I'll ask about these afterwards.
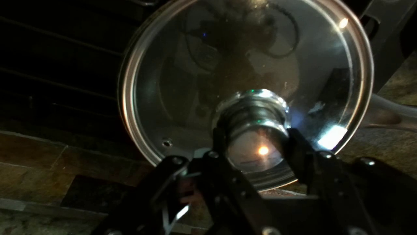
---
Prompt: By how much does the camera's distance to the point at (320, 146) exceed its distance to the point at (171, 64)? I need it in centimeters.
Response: ~3.9 cm

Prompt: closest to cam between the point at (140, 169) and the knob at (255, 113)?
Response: the knob at (255, 113)

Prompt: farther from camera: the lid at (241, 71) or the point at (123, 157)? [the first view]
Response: the point at (123, 157)

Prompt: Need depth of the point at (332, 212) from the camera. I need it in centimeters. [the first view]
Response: ~7.7 cm

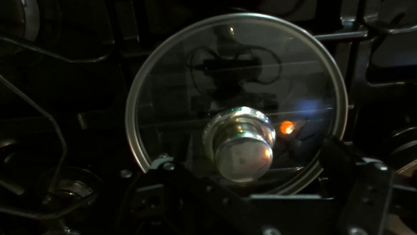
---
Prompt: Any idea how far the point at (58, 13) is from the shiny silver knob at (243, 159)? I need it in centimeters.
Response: ~21.2 cm

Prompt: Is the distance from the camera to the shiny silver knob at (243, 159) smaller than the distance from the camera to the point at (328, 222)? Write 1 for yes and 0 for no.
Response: 0

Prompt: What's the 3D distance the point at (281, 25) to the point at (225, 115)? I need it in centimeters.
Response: ~7.7 cm

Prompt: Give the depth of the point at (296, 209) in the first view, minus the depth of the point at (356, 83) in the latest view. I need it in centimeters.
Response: -14.7 cm

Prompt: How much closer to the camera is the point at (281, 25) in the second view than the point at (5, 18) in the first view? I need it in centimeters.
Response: 3.5 cm

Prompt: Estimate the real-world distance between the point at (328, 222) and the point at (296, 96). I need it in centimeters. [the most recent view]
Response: ~15.1 cm

